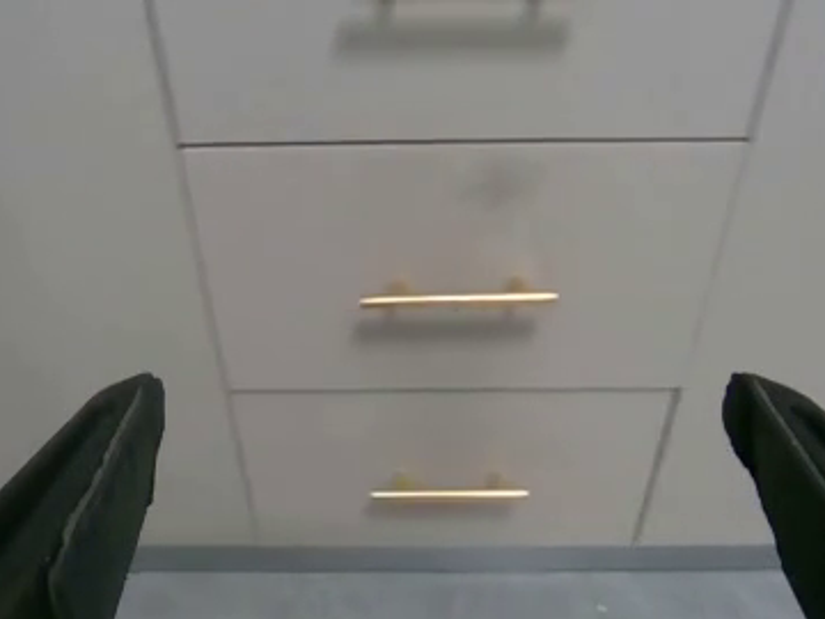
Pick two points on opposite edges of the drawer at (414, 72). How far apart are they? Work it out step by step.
True size ~ 38.6 cm
Opposite edges: (168, 72), (759, 72)
Size in the image = 759 - 168 = 591 px
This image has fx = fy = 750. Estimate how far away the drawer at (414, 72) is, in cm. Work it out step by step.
Distance = focal length * true size / size in the image = 750 * 38.6 / 591 = 49.0 cm
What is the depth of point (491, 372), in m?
0.655
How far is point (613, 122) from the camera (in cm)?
50.8
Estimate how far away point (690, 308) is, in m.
0.609
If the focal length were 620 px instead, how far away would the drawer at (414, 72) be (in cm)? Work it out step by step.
Distance = focal length * true size / size in the image = 620 * 38.6 / 591 = 40.5 cm
